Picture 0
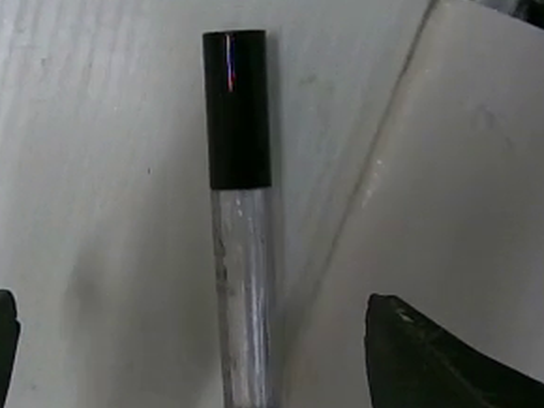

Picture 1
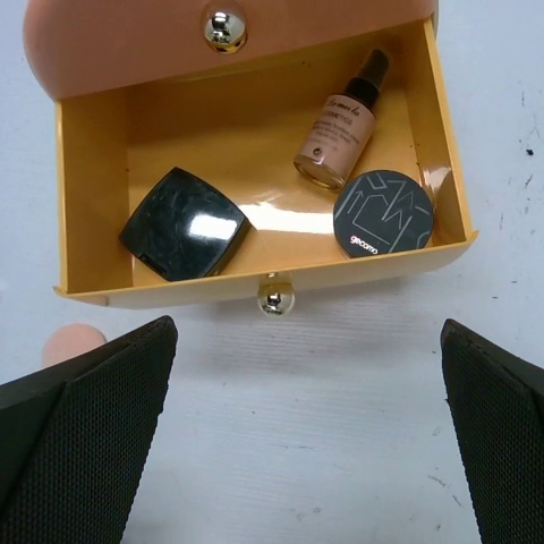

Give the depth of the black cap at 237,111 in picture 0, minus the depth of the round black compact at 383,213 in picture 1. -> -0.116 m
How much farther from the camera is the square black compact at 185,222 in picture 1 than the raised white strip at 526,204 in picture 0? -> 0.118 m
